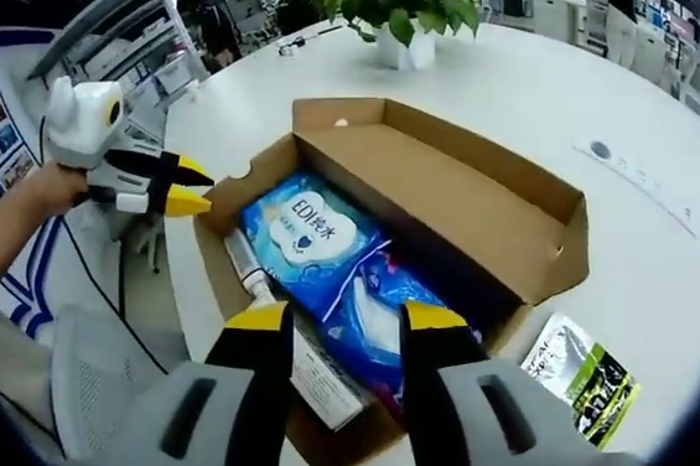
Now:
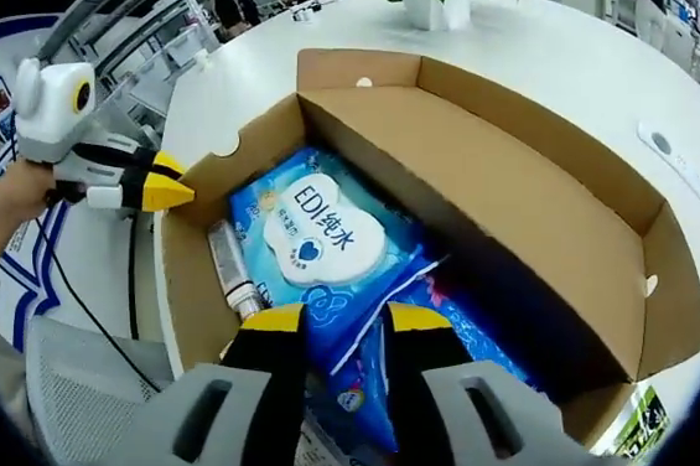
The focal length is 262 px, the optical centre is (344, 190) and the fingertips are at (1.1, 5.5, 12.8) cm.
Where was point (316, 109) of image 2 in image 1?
[307, 145]
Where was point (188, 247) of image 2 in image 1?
[213, 245]
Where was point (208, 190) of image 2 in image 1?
[224, 205]
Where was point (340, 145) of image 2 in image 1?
[324, 171]
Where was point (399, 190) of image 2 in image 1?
[367, 201]
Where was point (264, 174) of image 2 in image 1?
[267, 192]
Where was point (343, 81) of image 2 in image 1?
[327, 122]
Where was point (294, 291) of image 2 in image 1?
[294, 271]
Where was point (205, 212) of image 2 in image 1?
[221, 222]
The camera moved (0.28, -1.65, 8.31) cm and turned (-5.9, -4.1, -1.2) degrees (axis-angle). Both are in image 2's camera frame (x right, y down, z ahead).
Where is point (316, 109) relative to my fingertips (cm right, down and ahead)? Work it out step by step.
Same point in image 1: (307, 145)
Lens distortion: small
With the camera's turn undone = (307, 145) rotated by (5.9, 4.1, 1.2) degrees = (327, 116)
Disparity in x = 327 - 316 = 11 px
Pixels from centre = 327 - 344 = -17 px
Depth = (focal length * move right - pixels from centre * move ahead) / disparity = (262 * 0.28 - (-17) * 8.31) / 11 = (73.36 - (-141.27)) / 11 = 214.63 / 11 = 19.5 cm
Right of the camera: about -2.2 cm
Down from the camera: about -6.2 cm
Offset = (right, down, depth) - fingertips = (-2.2, -6.2, 19.5) - (1.1, 5.5, 12.8) = (-3.3, -11.7, 6.7) cm
Between the fingers? no
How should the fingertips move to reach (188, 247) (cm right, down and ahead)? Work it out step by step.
Same point in image 1: (213, 245)
Lens distortion: too large to triangulate
Estimated depth: about 18.3 cm
Right of the camera: about -12.7 cm
Down from the camera: about 4.7 cm
Offset = (right, down, depth) - fingertips = (-12.7, 4.7, 18.3) - (1.1, 5.5, 12.8) = (-13.8, -0.8, 5.5) cm
Between the fingers? no
